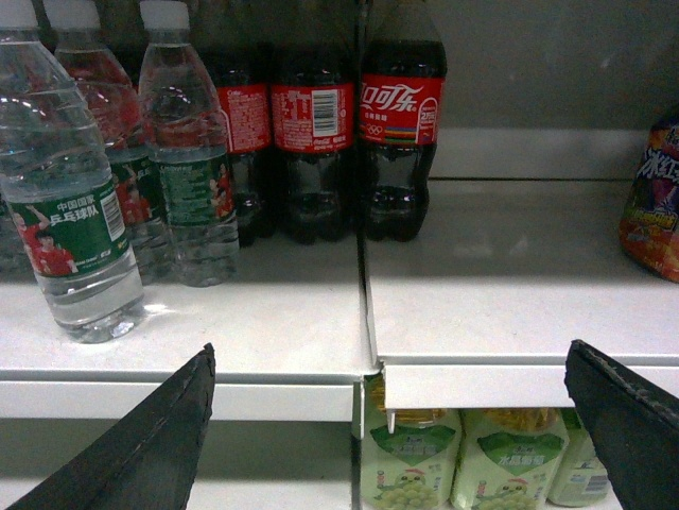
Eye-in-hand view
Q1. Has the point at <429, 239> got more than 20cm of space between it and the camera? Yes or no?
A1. yes

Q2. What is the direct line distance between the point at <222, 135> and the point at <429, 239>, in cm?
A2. approx. 23.3cm

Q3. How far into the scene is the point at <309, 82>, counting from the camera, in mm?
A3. approx. 366mm

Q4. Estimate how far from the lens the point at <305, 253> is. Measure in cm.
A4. approx. 44.3cm

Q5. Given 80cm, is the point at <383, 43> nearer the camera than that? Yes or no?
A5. yes

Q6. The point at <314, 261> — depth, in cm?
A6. approx. 42.9cm

